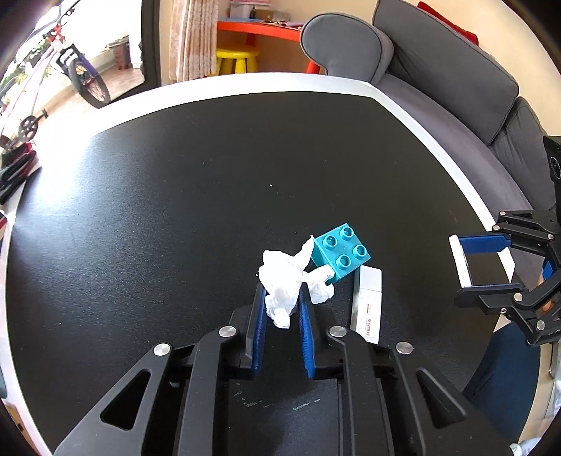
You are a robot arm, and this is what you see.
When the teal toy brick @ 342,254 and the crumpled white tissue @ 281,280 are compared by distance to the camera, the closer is the crumpled white tissue.
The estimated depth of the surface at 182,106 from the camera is 0.223 meters.
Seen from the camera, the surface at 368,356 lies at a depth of 0.062 meters.
